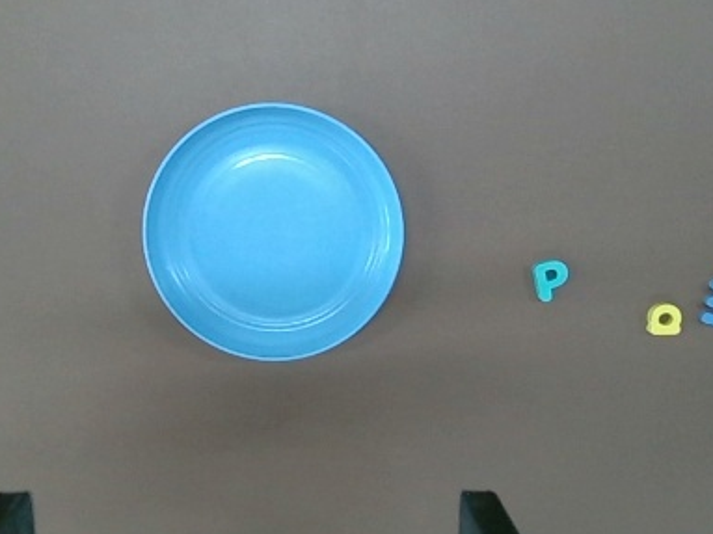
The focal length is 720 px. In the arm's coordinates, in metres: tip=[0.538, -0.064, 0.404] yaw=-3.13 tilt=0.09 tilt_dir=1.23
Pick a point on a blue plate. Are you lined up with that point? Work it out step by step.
Blue plate: at (274, 218)
Going straight down, the gripper lands at: (297, 224)
Gap right in the image ≈ -0.018 m
Gap up in the image ≈ 0.004 m
Image right, in the arm's axes = (cos(yaw), sin(yaw)) = (cos(-3.13), sin(-3.13)) = (-1.000, -0.012)
Image up, in the arm's axes = (-sin(yaw), cos(yaw)) = (0.012, -1.000)
Move = gap right · image right + gap up · image up = -0.018 · (-1.000, -0.012) + 0.004 · (0.012, -1.000) = (0.018, -0.004) m
New position = tip + move = (0.538, -0.064) + (0.018, -0.004) = (0.556, -0.068) m
Length of the move = √(0.018² + (-0.004)²) = 0.018 m
Lined up (within 0.02 m)? 0.018 < 0.02, so yes
